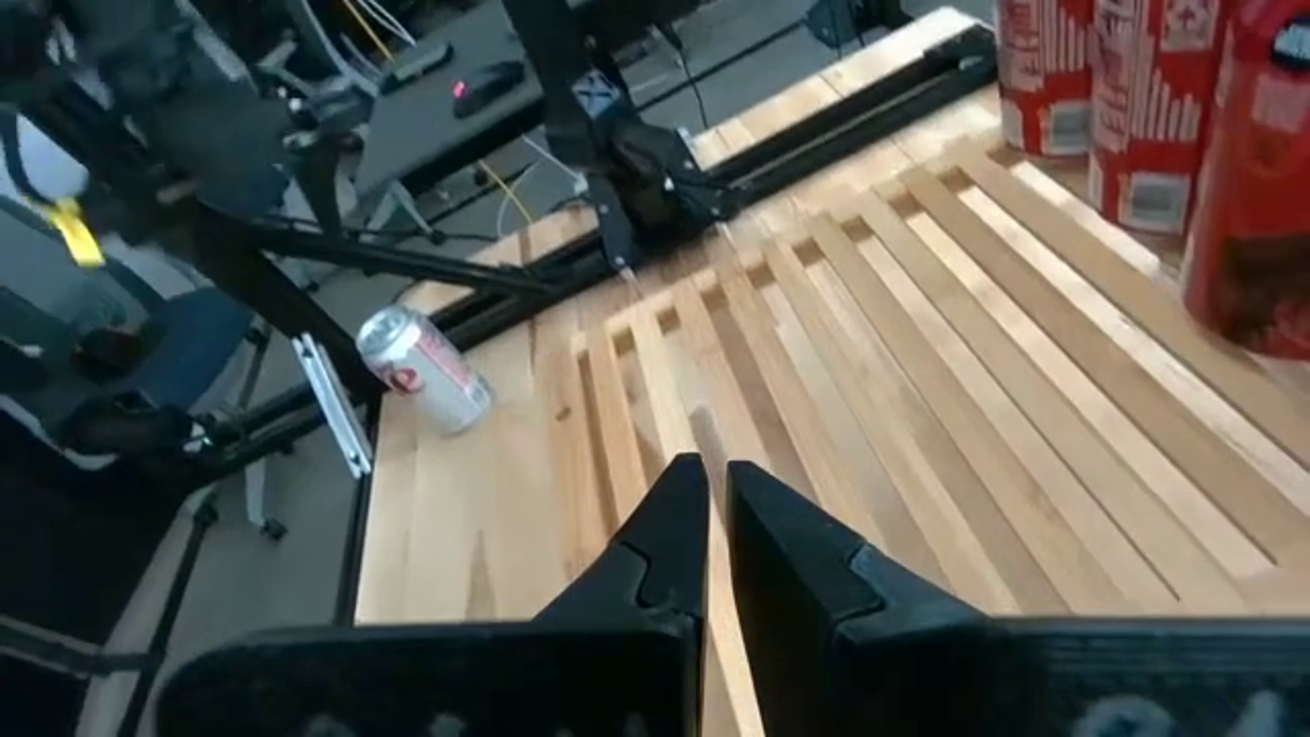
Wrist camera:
**Question:** Determine the length of the silver can near (416, 361). In cm, please. Leave out the unit.
**Answer:** 13.1

**Question:** When you look at this picture and think about how far things are from the camera, which would you say is nearer, the silver can near (416, 361) or the red can near (1249, 238)?
**Answer:** red can

**Question:** What is the distance between the camera and the red-and-white can near (1057, 78)? In cm, please. Leave out the unit.
**Answer:** 27.6

